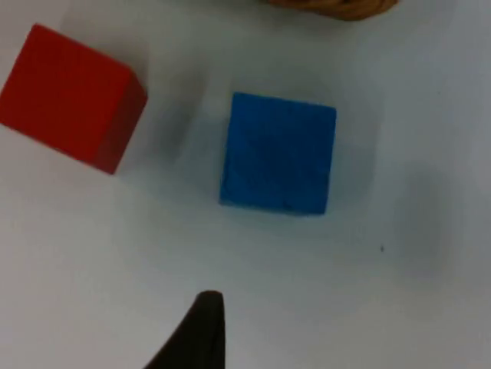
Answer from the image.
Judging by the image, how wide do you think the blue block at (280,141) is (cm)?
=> 4.8 centimetres.
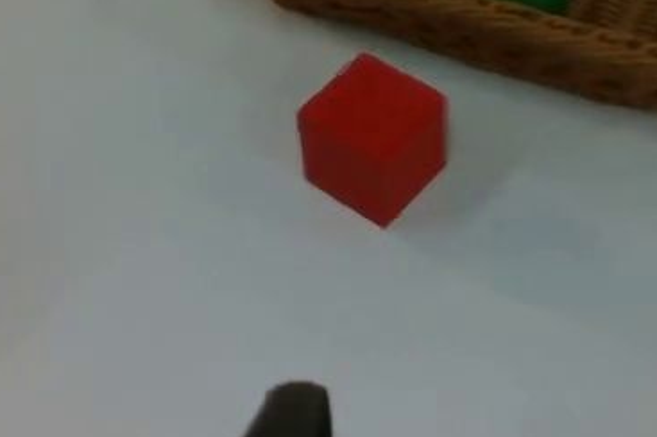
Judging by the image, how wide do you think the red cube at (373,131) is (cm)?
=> 6.8 centimetres.
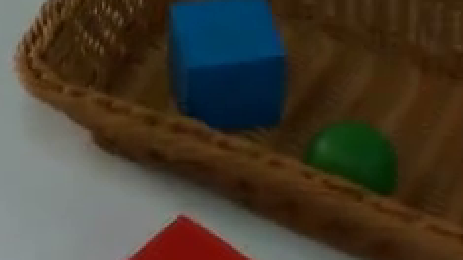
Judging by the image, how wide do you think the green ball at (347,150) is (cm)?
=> 3.9 centimetres.
